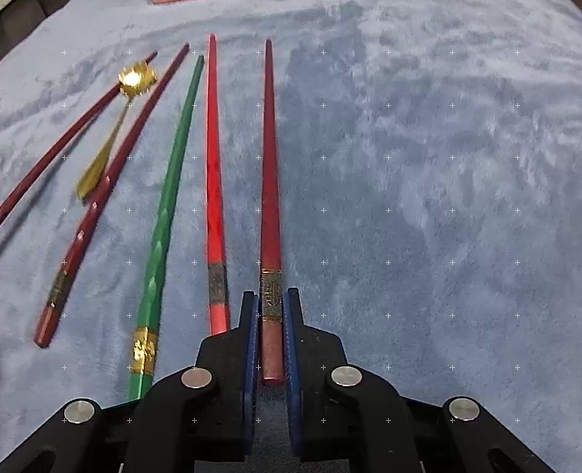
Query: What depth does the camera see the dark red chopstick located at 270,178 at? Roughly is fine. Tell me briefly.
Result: Depth: 18 cm.
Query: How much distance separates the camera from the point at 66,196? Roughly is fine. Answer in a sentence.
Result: The depth is 20 cm.
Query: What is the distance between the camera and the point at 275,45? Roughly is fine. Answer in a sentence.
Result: It's 25 cm away.
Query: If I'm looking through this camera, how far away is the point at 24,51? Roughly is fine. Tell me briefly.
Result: 33 cm or so.
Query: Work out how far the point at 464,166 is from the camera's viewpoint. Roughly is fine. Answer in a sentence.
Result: The depth is 18 cm.
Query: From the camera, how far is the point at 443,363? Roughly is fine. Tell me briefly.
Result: 13 cm, roughly.
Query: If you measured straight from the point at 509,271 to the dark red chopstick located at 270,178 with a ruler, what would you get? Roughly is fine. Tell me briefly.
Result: 12 cm
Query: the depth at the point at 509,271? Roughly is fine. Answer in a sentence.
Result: It's 14 cm away.
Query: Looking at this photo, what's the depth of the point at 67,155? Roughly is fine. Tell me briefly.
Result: Looks like 21 cm.
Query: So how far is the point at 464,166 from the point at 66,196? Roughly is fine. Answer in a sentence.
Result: My estimate is 22 cm.
